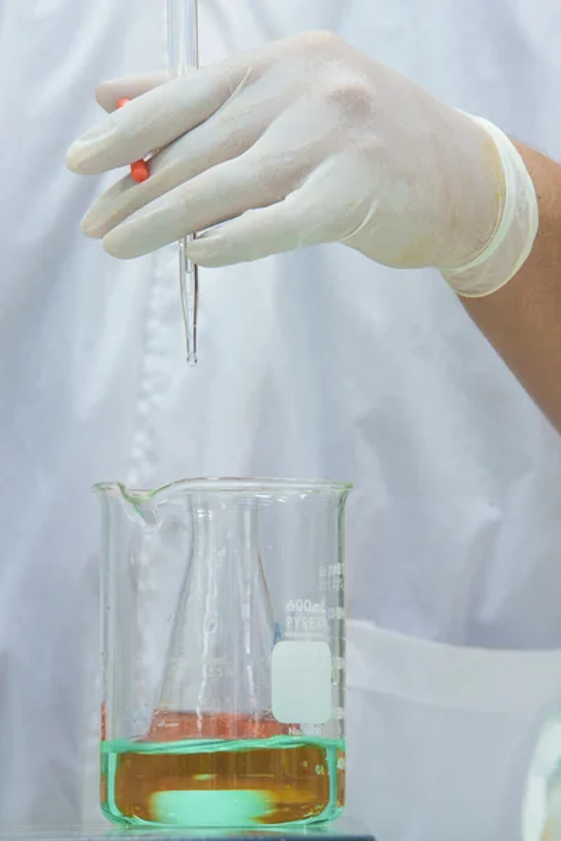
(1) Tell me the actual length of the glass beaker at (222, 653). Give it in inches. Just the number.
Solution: 5.0
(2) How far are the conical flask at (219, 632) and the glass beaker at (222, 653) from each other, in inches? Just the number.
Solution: 0.3
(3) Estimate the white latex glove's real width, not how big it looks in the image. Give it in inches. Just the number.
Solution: 3.2
